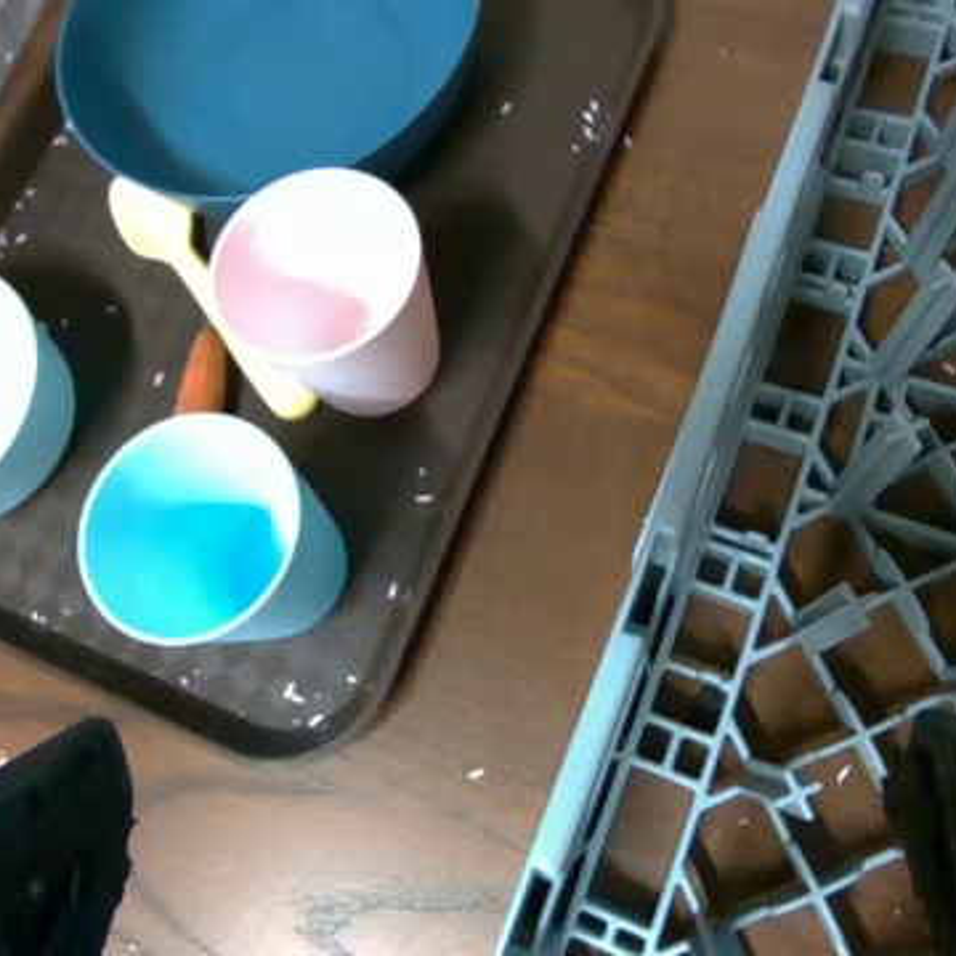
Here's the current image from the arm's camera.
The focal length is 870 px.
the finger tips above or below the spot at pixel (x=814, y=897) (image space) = above
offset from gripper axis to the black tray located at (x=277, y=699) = 8.8 cm to the left, 15.3 cm down
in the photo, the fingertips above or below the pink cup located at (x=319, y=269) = below
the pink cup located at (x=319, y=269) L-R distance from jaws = 7.2 cm to the left
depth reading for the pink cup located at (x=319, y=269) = 34.2 cm
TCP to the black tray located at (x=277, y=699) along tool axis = 20.2 cm
